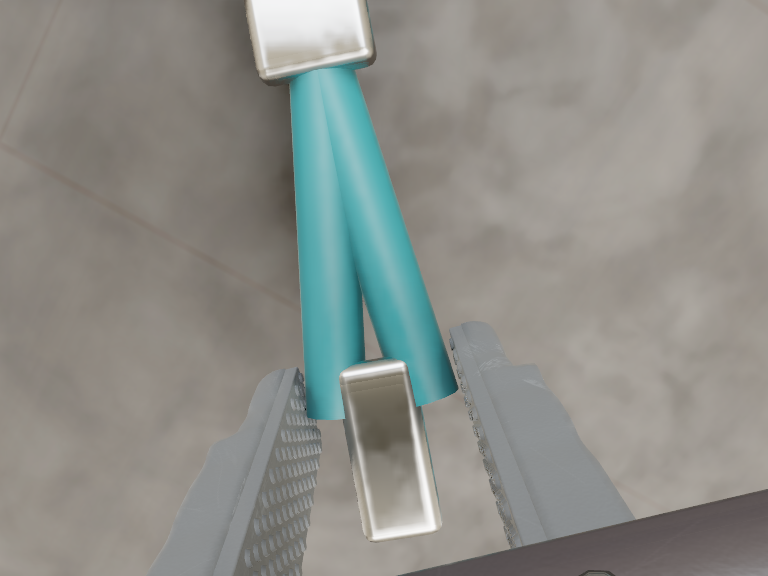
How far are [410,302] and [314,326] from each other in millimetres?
25

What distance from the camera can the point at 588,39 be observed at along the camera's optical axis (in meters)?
0.214

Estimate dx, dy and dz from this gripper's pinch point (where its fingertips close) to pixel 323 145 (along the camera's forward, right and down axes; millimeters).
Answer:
(-18, -15, -62)

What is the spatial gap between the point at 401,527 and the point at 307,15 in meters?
0.127

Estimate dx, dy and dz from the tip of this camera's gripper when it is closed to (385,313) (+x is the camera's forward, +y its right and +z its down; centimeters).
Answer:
(-1.8, 0.0, -2.1)

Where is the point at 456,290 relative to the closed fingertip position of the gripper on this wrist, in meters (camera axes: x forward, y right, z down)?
(0.050, 0.025, -0.026)

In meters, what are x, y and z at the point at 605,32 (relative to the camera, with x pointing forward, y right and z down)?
(0.214, 0.070, -0.081)

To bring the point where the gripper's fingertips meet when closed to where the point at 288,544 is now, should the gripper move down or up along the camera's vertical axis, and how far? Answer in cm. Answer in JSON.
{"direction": "down", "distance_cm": 2.3}

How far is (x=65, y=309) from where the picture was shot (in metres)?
0.235

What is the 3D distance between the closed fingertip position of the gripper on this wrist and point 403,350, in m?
0.022

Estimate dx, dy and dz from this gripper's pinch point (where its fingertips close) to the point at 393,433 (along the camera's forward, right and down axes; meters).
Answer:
(-0.019, 0.002, 0.009)

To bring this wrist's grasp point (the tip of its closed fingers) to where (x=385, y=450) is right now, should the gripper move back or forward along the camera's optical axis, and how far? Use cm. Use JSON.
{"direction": "back", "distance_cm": 1.8}

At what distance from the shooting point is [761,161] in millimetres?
224

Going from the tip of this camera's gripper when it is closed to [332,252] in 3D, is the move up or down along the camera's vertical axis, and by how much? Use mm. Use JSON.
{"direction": "up", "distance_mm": 36}

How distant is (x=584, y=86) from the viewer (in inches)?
8.57

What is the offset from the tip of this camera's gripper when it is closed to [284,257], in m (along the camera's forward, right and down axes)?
(0.047, -0.034, -0.037)

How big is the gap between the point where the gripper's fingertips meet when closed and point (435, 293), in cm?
5.9

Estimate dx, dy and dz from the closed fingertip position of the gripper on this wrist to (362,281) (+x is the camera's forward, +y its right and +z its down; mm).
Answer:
(-15, -5, -28)

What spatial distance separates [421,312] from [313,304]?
0.027m

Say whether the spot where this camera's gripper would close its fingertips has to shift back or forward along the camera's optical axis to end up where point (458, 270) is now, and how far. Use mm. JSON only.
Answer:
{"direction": "forward", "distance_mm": 49}
